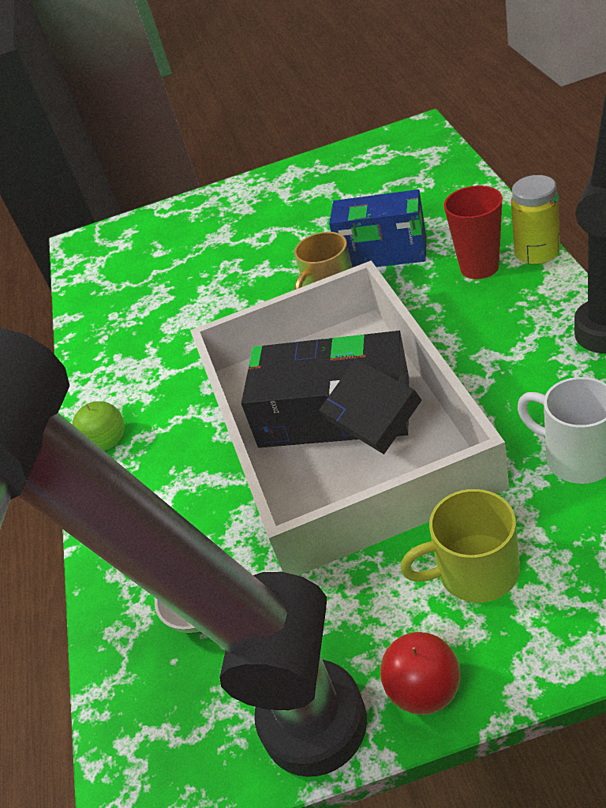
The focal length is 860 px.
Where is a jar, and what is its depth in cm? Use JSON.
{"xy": [535, 219], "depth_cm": 114.0}
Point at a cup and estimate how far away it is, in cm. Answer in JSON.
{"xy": [476, 230], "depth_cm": 113.6}
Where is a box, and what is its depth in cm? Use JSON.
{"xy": [308, 383], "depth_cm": 100.4}
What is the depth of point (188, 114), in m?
3.27
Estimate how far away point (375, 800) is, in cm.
132.3
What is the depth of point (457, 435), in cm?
100.1
